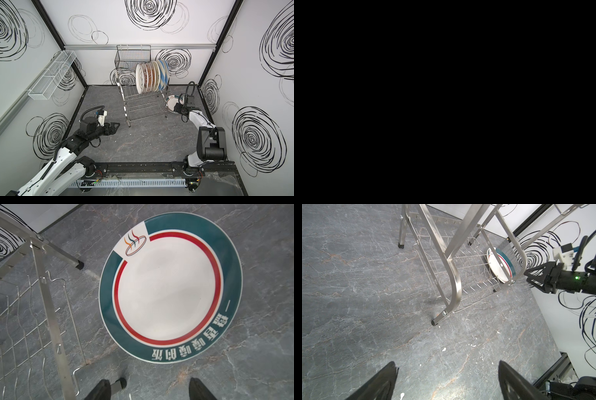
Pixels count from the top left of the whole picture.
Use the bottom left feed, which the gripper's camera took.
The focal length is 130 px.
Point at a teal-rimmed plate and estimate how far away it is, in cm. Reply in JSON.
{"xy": [168, 290], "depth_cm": 19.0}
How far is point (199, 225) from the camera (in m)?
0.174
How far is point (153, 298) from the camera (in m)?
0.196
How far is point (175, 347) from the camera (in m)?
0.167
